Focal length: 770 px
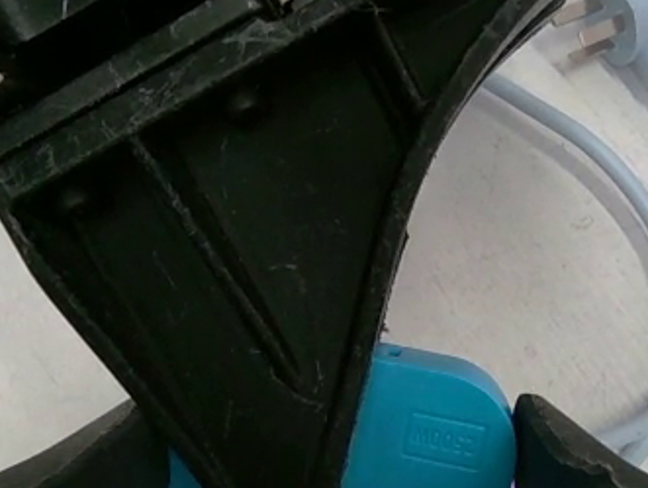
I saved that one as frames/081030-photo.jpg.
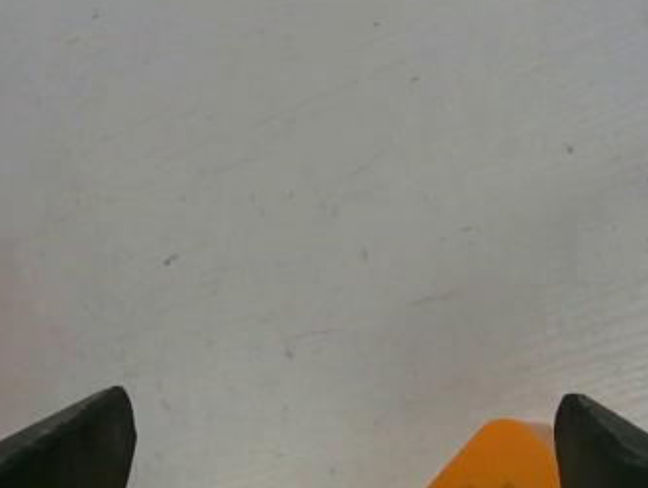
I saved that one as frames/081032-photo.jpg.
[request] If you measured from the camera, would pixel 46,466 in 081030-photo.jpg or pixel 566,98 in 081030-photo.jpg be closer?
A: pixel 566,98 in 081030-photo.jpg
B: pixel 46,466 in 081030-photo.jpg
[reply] B: pixel 46,466 in 081030-photo.jpg
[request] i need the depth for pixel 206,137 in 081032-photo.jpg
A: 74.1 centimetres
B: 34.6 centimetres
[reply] B: 34.6 centimetres
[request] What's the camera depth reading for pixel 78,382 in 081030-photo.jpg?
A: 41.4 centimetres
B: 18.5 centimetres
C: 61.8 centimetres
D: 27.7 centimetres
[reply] D: 27.7 centimetres
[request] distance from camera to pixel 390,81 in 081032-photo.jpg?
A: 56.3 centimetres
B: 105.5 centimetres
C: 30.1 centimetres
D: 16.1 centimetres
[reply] C: 30.1 centimetres
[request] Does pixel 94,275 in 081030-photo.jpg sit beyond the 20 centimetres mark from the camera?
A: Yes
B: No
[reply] B: No
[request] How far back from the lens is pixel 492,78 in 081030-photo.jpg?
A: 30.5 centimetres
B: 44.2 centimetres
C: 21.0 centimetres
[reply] A: 30.5 centimetres
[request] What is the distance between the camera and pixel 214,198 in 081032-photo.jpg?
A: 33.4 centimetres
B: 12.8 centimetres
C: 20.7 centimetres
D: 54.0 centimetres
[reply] A: 33.4 centimetres
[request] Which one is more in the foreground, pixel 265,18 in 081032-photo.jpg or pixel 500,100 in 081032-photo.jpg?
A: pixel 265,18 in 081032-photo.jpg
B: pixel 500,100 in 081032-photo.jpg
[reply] B: pixel 500,100 in 081032-photo.jpg
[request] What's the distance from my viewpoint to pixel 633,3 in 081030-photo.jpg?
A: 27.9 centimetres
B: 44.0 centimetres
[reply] A: 27.9 centimetres
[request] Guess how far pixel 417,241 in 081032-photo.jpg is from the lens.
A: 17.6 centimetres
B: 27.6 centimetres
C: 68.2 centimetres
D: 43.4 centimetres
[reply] B: 27.6 centimetres
